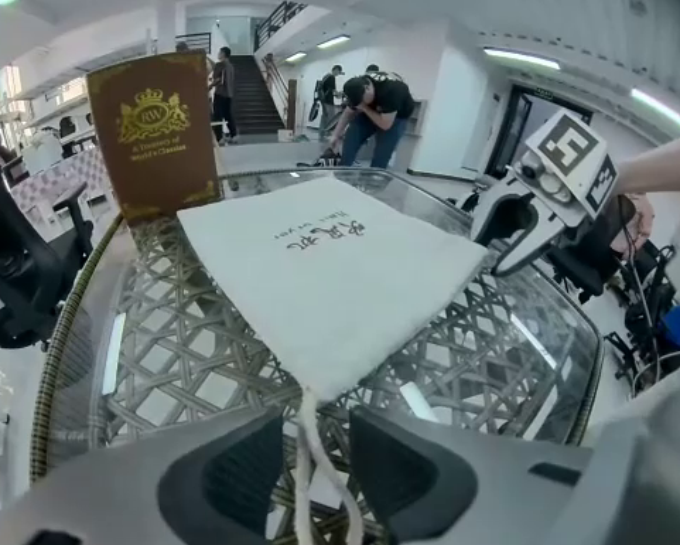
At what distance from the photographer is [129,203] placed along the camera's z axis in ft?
0.727

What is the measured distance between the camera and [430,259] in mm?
218

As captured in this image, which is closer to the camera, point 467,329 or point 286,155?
point 467,329

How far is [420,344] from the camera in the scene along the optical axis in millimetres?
164

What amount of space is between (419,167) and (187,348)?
446.0cm

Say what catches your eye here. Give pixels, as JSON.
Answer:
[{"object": "white looped drawstring", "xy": [323, 510]}, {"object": "gold crest", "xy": [153, 129]}, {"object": "bag", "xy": [325, 283]}]

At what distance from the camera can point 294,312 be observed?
150 mm

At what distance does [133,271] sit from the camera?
17.5 cm

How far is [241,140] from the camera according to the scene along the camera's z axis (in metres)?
3.284

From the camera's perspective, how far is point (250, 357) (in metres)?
0.132

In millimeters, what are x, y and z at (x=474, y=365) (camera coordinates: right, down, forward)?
(115, 75, 156)

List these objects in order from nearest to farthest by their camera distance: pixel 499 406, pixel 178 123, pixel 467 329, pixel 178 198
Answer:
1. pixel 499 406
2. pixel 467 329
3. pixel 178 123
4. pixel 178 198

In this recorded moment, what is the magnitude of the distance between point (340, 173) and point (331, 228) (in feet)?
1.045

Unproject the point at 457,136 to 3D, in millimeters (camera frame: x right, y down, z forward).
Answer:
(2325, -2707, 3711)

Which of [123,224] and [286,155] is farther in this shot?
[286,155]

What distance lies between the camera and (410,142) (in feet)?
11.495

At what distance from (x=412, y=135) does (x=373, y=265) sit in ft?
13.809

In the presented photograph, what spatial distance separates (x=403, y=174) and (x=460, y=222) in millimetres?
3838
